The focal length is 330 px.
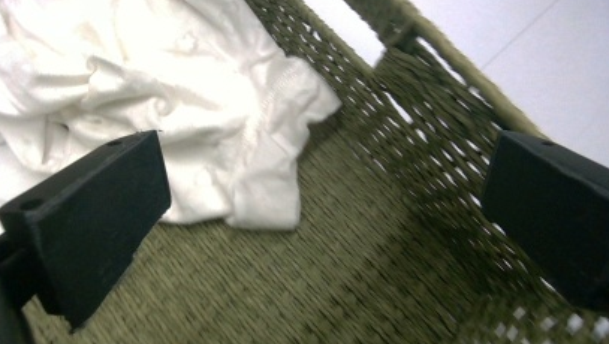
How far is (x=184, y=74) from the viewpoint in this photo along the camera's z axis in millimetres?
179

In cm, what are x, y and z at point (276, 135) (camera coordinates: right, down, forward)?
(-1.6, -2.1, 18.3)

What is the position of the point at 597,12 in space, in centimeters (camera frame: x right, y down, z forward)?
(26.9, -14.6, 30.0)

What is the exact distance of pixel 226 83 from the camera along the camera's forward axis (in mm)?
188

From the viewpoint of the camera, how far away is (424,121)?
15.6 centimetres

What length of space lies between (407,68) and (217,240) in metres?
0.14

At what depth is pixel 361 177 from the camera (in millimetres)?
220

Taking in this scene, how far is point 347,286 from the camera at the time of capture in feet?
0.66

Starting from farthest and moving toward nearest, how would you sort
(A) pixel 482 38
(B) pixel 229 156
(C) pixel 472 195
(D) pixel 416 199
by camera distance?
(A) pixel 482 38 > (D) pixel 416 199 > (B) pixel 229 156 > (C) pixel 472 195

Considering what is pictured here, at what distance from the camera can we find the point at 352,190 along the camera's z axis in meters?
0.22

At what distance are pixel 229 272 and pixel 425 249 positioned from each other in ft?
0.41

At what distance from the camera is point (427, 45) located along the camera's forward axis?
127 millimetres

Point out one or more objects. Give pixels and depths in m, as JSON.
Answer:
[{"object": "white cloth", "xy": [156, 105], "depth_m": 0.175}]

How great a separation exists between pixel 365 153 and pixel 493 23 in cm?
17.5

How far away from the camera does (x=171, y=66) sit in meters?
0.18

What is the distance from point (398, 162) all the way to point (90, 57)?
18.0cm

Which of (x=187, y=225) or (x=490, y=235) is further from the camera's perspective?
(x=187, y=225)
